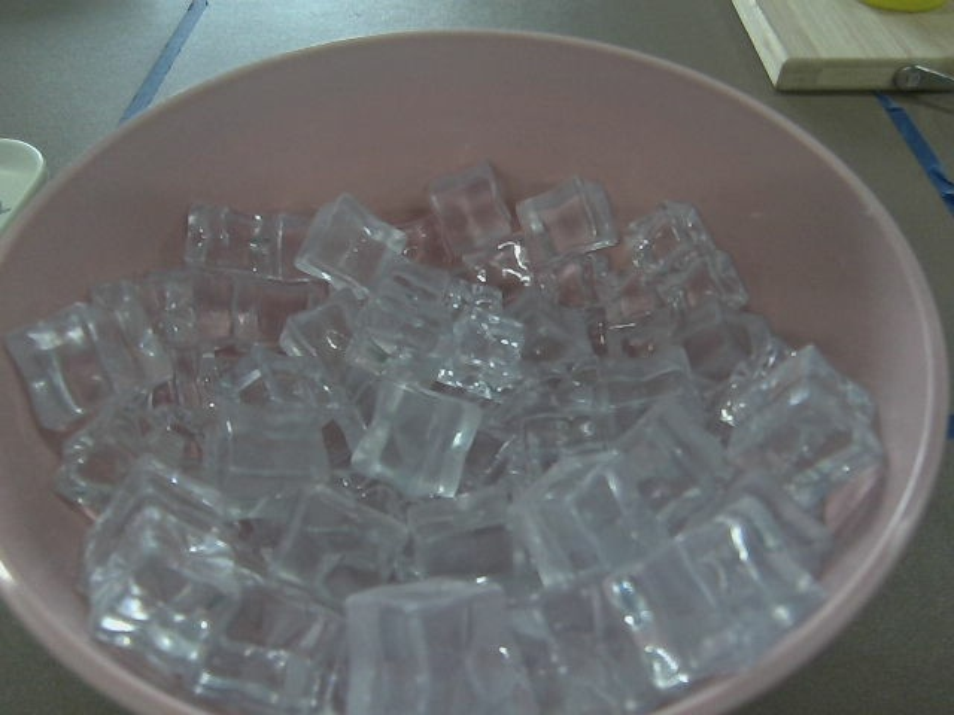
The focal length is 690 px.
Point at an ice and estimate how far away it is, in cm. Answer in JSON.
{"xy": [349, 246], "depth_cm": 20.6}
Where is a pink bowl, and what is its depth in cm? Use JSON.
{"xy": [368, 118], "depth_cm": 21.7}
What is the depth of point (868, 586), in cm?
11.1
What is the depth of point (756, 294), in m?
0.202
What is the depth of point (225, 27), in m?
0.424
